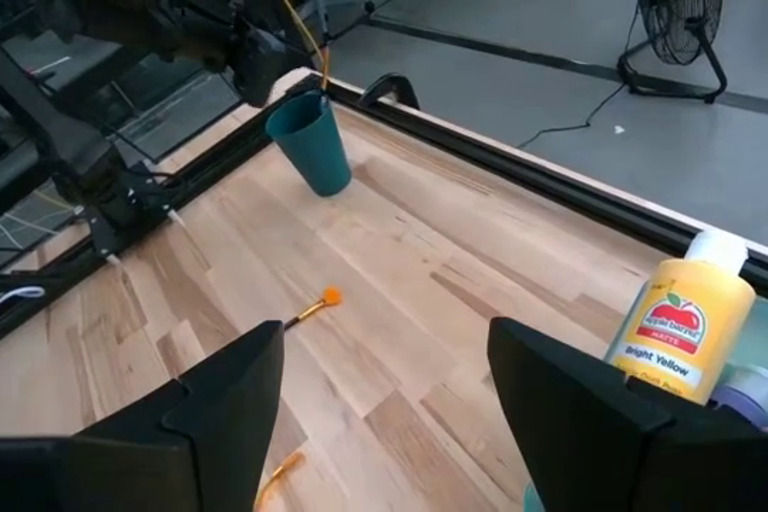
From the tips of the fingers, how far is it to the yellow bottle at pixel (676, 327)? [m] 0.217 m
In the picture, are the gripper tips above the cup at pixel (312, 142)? no
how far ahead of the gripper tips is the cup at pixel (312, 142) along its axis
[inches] 17.2 in
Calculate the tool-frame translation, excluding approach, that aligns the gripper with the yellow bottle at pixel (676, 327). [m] 0.166 m right, 0.068 m down
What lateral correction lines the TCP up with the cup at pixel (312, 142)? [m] 0.055 m left
